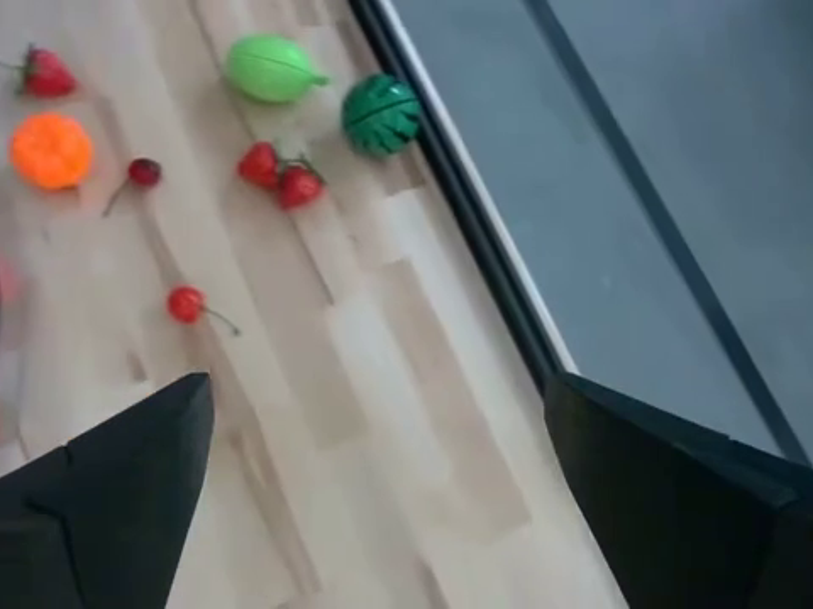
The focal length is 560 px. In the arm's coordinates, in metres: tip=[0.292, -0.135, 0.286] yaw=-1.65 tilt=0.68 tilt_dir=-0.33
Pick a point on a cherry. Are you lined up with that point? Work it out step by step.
Cherry: pixel (188, 307)
Where the gripper would land, going straight down: (274, 450)
Error right in the picture: about -0.065 m
Error up in the picture: about 0.095 m
Picture right, in the arm's axes = (cos(yaw), sin(yaw)) = (cos(-1.65), sin(-1.65)) = (-0.079, -0.997)
Picture up, in the arm's axes = (-sin(yaw), cos(yaw)) = (0.997, -0.079)
Move = error right * picture right + error up * picture up = -0.065 * (-0.079, -0.997) + 0.095 * (0.997, -0.079) = (0.100, 0.057) m
Goal = tip + move = (0.292, -0.135) + (0.100, 0.057) = (0.392, -0.078) m
Length of the move = sqrt(0.100^2 + 0.057^2) = 0.115 m
Lined up (within 0.02 m)? 0.115 >= 0.02, so no
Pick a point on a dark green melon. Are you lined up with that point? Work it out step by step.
Dark green melon: pixel (381, 109)
Where the gripper would land, going straight down: (274, 450)
Error right in the picture: about 0.067 m
Error up in the picture: about 0.248 m
Picture right, in the arm's axes = (cos(yaw), sin(yaw)) = (cos(-1.65), sin(-1.65)) = (-0.079, -0.997)
Picture up, in the arm's axes = (-sin(yaw), cos(yaw)) = (0.997, -0.079)
Move = error right * picture right + error up * picture up = 0.067 * (-0.079, -0.997) + 0.248 * (0.997, -0.079) = (0.242, -0.086) m
Goal = tip + move = (0.292, -0.135) + (0.242, -0.086) = (0.534, -0.221) m
Length of the move = sqrt(0.242^2 + (-0.086)^2) = 0.257 m
Lined up (within 0.02 m)? 0.257 >= 0.02, so no
